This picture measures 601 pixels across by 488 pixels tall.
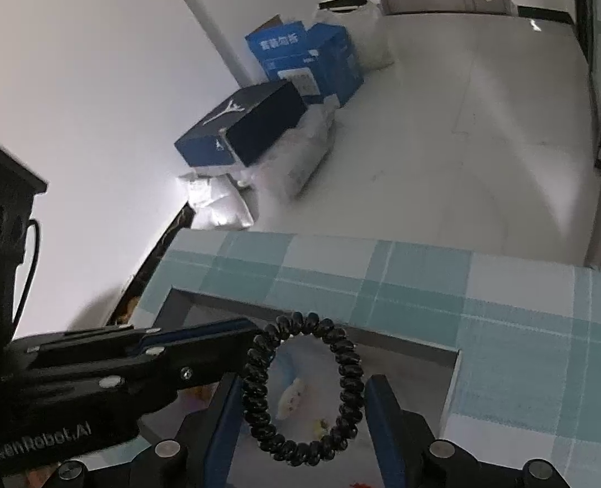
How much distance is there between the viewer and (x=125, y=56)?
31.63 inches

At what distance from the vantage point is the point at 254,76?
1226mm

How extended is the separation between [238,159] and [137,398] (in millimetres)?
870

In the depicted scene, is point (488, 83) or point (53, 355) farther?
point (488, 83)

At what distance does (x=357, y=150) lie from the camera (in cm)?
102.7

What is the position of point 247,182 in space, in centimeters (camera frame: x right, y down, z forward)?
(-15.6, -18.3, 99.8)

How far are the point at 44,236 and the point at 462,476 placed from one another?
0.990m

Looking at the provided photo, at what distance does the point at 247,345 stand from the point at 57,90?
0.951 metres

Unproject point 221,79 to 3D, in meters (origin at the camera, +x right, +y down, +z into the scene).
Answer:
(-0.277, -0.596, 1.099)

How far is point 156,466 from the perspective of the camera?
0.202 ft

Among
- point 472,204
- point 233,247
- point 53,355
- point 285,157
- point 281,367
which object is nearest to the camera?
point 53,355

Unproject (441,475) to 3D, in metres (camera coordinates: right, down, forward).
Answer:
(0.032, 0.051, 0.059)

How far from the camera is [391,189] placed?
877mm

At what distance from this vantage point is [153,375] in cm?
9.2

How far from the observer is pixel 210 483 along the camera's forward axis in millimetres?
63

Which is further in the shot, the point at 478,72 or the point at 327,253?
the point at 478,72

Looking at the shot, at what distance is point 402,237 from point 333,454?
707 mm

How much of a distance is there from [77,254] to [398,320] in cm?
92.4

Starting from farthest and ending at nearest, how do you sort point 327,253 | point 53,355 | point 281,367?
1. point 327,253
2. point 281,367
3. point 53,355

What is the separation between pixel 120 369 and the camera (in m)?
0.090

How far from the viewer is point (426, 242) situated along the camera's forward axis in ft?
2.420

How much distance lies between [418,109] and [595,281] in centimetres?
104.8

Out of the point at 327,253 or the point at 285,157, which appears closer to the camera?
the point at 327,253
